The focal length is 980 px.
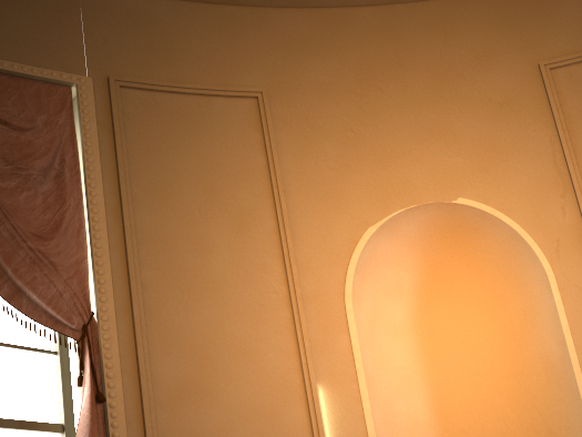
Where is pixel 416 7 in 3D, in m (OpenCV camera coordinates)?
(0.63, -1.05, 5.00)

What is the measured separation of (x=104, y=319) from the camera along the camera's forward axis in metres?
3.89

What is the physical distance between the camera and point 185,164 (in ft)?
14.4

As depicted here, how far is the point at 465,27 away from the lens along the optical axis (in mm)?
4921

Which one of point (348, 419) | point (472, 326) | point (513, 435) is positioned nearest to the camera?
point (348, 419)

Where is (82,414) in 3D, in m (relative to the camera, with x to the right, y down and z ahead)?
(-0.75, 0.71, 3.66)

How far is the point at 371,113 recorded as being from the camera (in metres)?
4.70

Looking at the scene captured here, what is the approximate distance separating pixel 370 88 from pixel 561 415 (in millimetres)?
1788

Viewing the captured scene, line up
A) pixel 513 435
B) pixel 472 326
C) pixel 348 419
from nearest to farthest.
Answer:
pixel 348 419, pixel 513 435, pixel 472 326

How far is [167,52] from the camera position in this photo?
4641mm

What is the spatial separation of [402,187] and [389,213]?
151 millimetres

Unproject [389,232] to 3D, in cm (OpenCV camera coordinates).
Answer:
(45, 6, 455)

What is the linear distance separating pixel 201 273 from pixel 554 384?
1628 millimetres

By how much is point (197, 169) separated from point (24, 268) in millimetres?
910

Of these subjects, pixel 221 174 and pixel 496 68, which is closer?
pixel 221 174

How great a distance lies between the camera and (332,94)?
4733 mm

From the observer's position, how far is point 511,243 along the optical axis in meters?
4.49

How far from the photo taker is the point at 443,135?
4.66 metres

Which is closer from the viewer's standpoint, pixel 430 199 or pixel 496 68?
pixel 430 199

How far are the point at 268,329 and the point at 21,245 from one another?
1.00 m

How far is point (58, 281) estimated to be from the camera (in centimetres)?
390

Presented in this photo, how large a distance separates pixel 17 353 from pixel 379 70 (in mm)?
2124

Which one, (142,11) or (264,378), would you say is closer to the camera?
(264,378)
